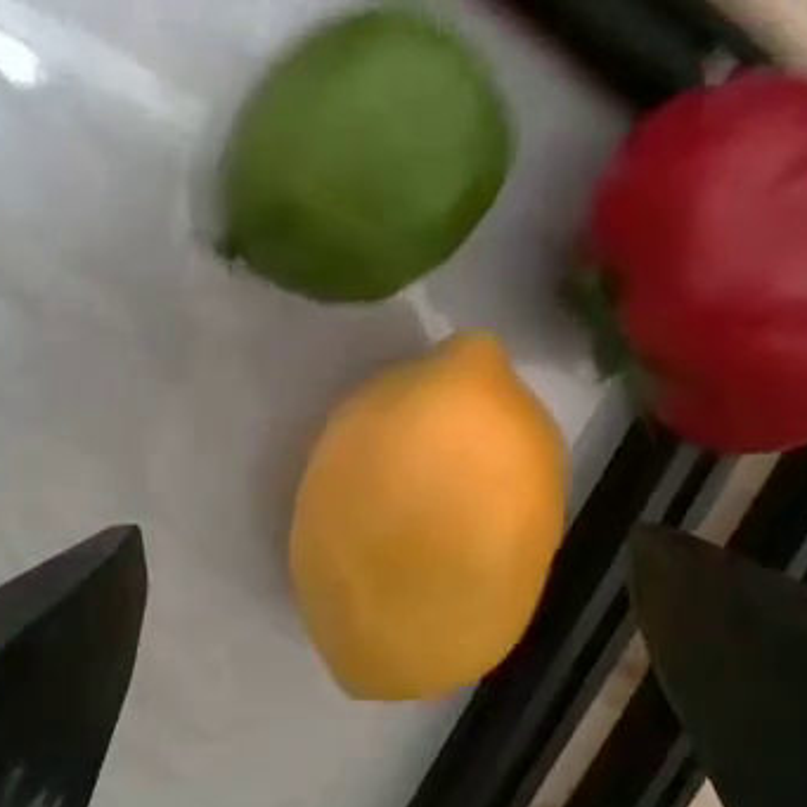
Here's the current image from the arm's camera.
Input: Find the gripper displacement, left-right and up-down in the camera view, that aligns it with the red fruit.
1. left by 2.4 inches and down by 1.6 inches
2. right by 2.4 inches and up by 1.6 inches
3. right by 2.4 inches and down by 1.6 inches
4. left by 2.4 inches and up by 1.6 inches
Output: 2
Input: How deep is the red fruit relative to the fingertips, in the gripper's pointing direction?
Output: 0.9 inches
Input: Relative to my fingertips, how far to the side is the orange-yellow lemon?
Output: right by 0.3 inches
